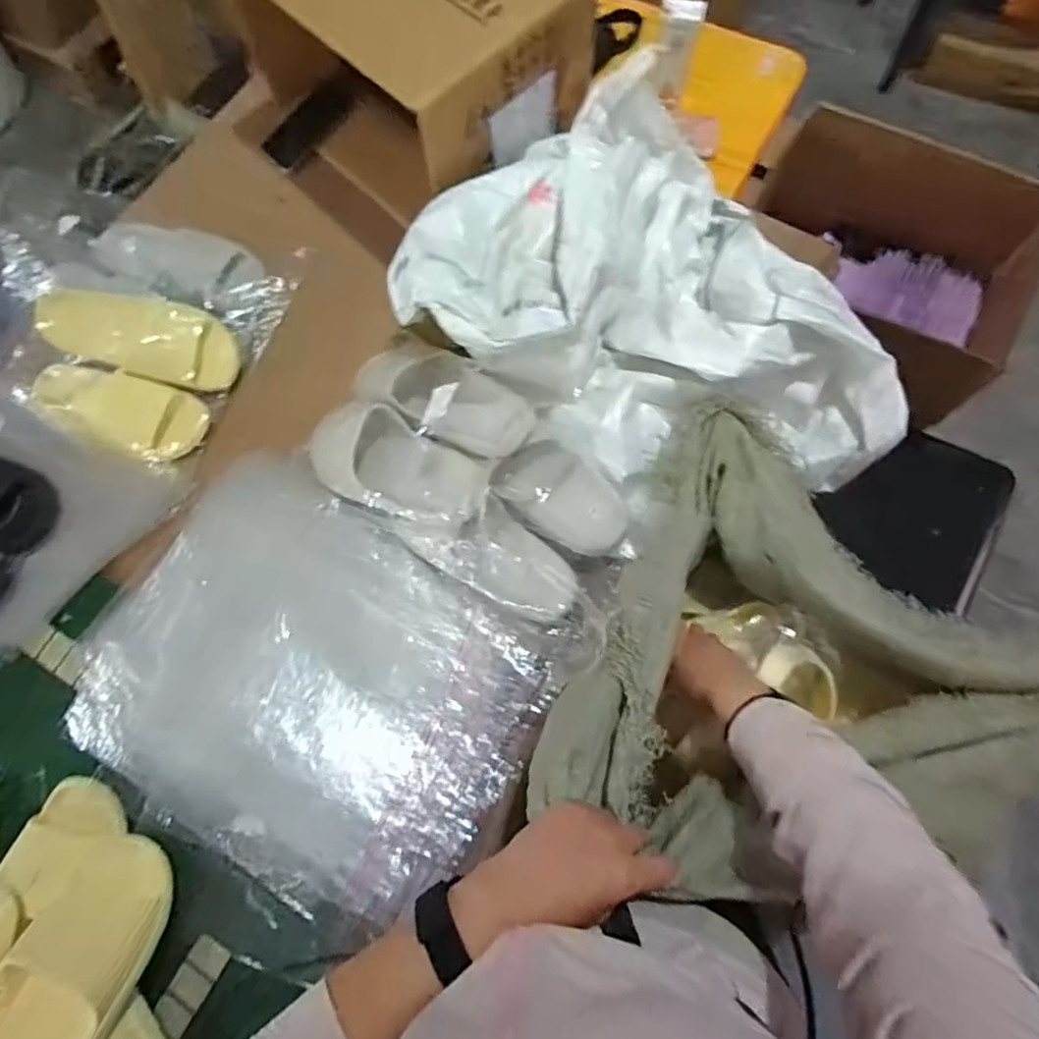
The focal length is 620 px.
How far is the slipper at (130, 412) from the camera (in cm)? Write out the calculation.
Edges: (32, 384), (205, 437)
Physical size across the view ≈ 24.1 cm
Apparent size = sqrt((205 - 32)^2 + (437 - 384)^2) = 181 px
Depth = focal length * physical size / apparent size = 620 * 24.1 / 181 = 82.6 cm
